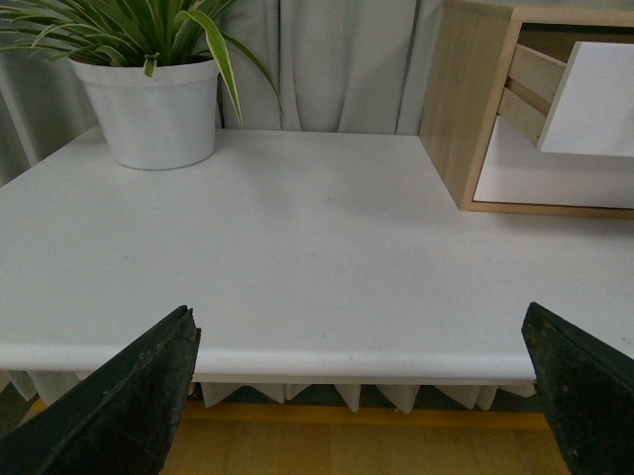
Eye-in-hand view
Depth comparison between the spot at pixel (128, 74) and the spot at pixel (415, 293): which is farther? the spot at pixel (128, 74)
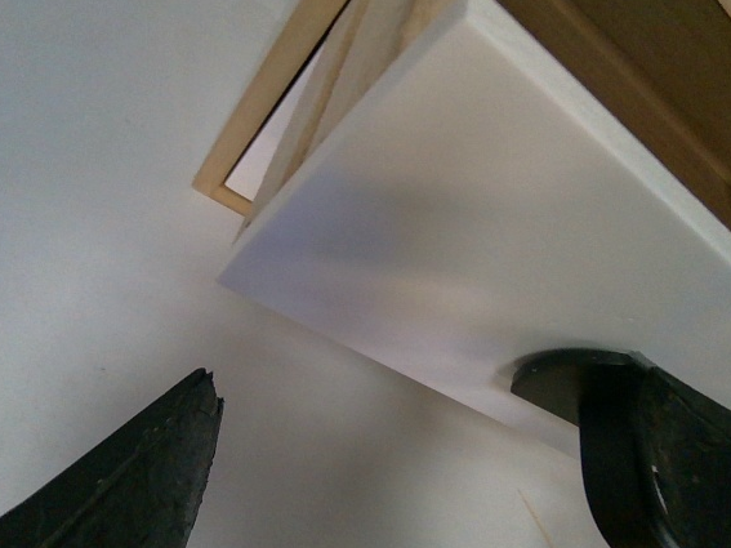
Depth comparison between the spot at pixel (252, 409) and the spot at pixel (307, 18): which is farther? the spot at pixel (252, 409)
